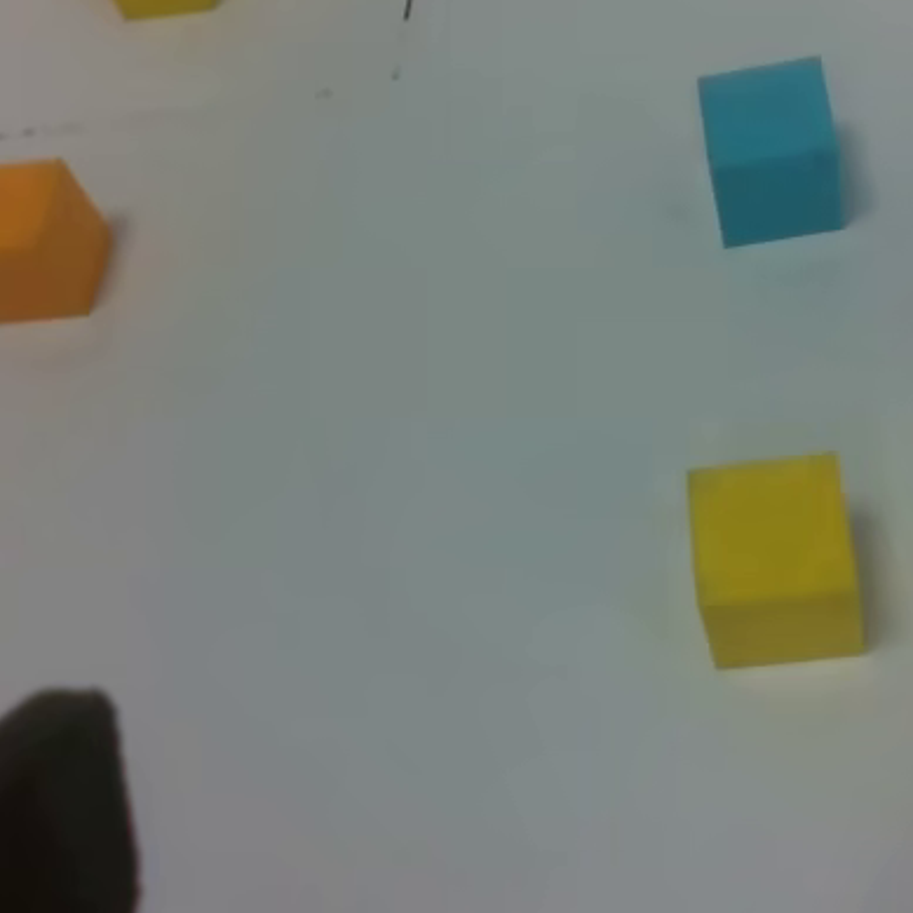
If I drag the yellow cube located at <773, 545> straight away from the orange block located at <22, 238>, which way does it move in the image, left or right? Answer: right
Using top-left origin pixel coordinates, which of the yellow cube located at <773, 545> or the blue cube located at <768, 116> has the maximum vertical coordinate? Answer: the yellow cube
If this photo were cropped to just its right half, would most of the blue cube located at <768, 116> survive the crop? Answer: yes
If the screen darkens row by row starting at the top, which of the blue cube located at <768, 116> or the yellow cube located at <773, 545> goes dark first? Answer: the blue cube
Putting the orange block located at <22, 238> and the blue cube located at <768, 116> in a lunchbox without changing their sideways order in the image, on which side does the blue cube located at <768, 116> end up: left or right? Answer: right
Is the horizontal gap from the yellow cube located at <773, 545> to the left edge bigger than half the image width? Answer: yes
